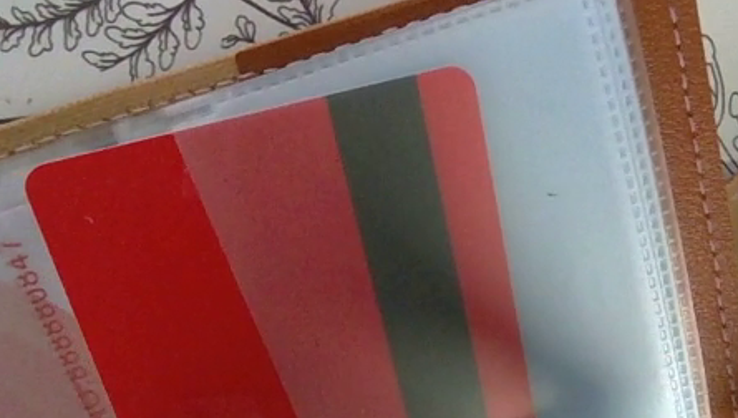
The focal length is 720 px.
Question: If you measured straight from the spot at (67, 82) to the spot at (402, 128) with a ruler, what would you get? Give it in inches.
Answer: Looks like 1.7 inches.

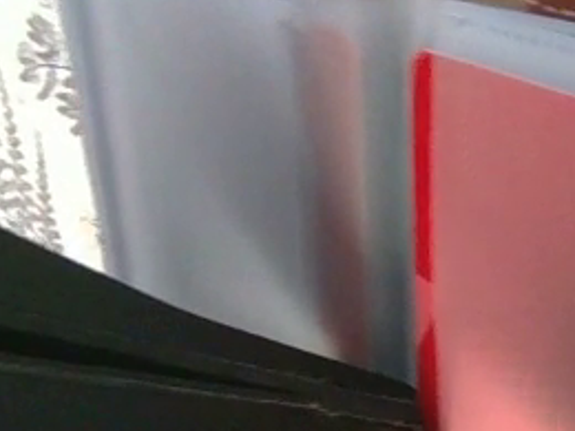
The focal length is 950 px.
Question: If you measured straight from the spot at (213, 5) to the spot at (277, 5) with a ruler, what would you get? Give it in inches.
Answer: Looks like 0.5 inches.

